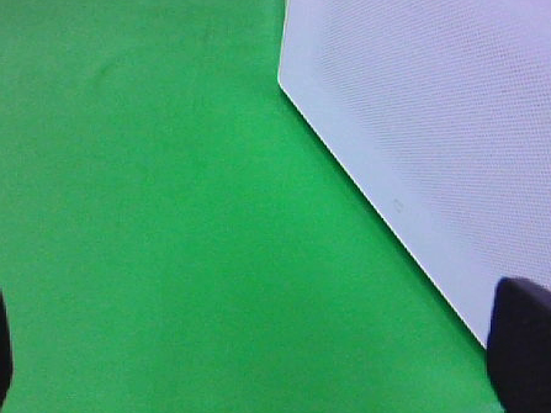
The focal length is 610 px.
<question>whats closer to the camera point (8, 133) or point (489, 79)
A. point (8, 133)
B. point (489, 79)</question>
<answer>B. point (489, 79)</answer>
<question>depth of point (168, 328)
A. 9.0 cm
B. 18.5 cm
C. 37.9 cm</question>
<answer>C. 37.9 cm</answer>
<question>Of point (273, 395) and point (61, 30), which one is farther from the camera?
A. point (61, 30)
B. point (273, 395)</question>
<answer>A. point (61, 30)</answer>
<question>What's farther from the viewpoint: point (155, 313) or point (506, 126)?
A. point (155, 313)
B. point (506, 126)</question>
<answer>A. point (155, 313)</answer>
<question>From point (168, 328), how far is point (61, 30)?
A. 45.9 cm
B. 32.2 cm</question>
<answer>B. 32.2 cm</answer>
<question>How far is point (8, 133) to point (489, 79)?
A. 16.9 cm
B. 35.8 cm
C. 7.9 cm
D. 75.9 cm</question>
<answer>B. 35.8 cm</answer>
